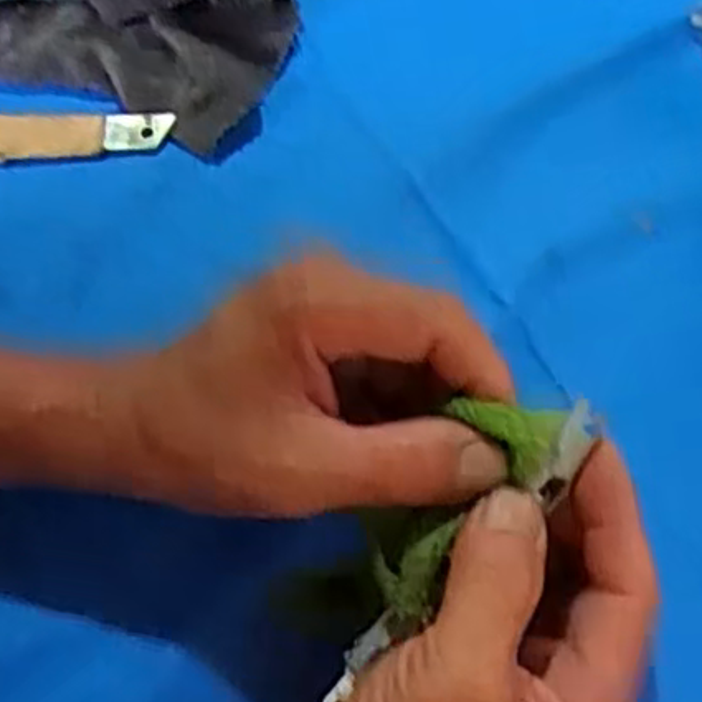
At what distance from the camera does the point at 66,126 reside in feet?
1.511

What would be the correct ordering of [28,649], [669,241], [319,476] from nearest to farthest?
[319,476], [28,649], [669,241]

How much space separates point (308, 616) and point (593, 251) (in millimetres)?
191

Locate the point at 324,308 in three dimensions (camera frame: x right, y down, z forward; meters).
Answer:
(-0.008, -0.013, 0.318)

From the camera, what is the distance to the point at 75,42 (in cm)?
47.5

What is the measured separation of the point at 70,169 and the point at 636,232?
245mm

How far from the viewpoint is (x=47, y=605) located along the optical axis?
38.3 cm

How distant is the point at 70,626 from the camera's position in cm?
37.3

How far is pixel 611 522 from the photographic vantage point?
317 mm

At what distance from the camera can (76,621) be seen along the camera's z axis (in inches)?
14.78

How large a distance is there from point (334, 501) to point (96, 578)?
0.375ft

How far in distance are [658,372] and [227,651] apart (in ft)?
0.663

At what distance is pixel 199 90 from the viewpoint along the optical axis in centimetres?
47.3

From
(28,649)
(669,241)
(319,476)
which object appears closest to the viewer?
(319,476)

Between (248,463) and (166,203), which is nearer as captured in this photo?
(248,463)

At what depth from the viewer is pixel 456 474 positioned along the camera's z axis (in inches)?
12.50

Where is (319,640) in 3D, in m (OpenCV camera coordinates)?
(-0.011, 0.102, 0.376)

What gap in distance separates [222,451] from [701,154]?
26.3cm

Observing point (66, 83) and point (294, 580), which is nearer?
point (294, 580)

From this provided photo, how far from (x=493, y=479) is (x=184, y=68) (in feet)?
0.831

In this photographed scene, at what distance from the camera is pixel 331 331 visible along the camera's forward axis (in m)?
0.318

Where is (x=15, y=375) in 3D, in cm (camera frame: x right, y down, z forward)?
(-11.3, 0.8, 35.5)

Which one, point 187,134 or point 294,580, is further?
point 187,134
